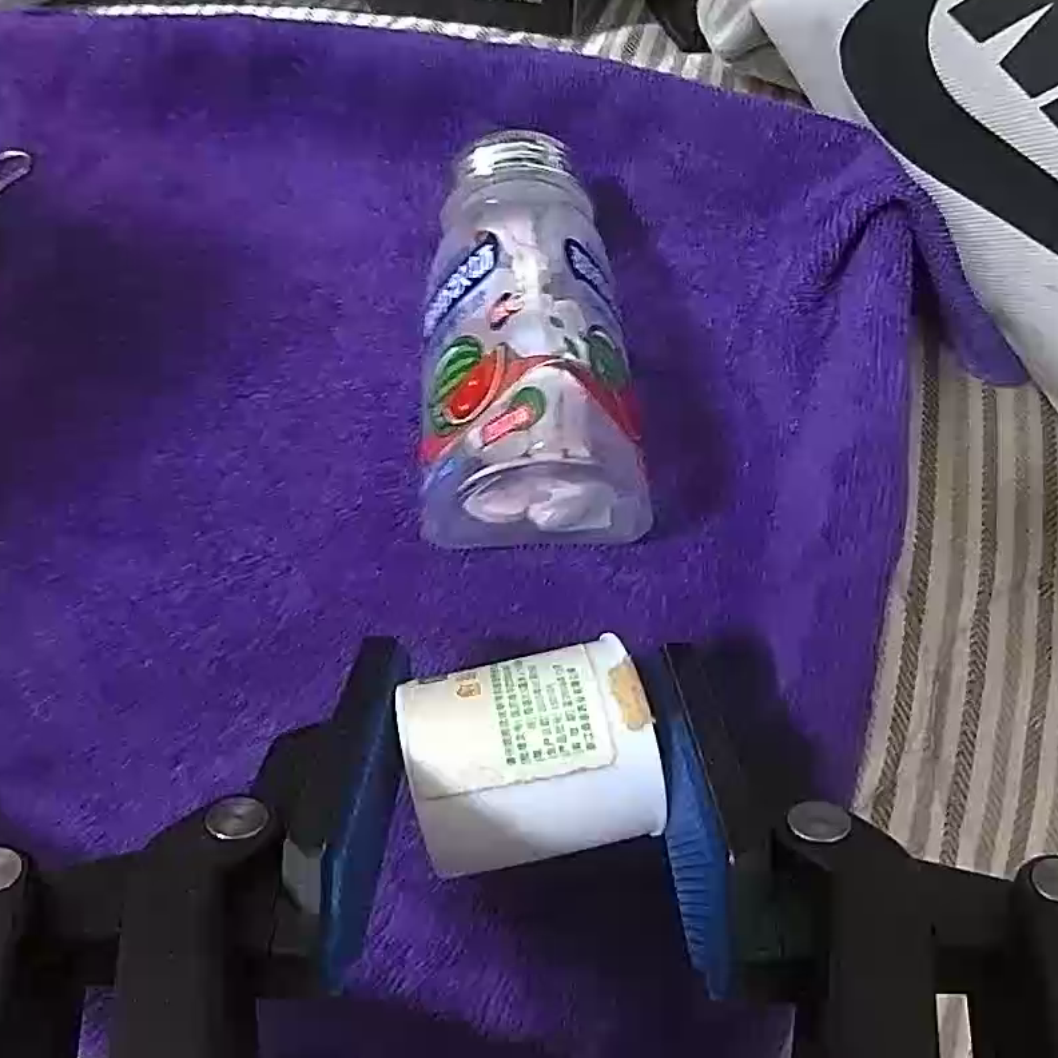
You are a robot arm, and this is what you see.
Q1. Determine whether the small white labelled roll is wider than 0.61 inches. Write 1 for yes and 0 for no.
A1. 1

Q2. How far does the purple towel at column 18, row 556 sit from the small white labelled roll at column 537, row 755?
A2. 4.8 inches

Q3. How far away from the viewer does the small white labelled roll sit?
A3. 3.8 inches

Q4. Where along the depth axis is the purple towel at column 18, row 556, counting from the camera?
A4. 5.8 inches

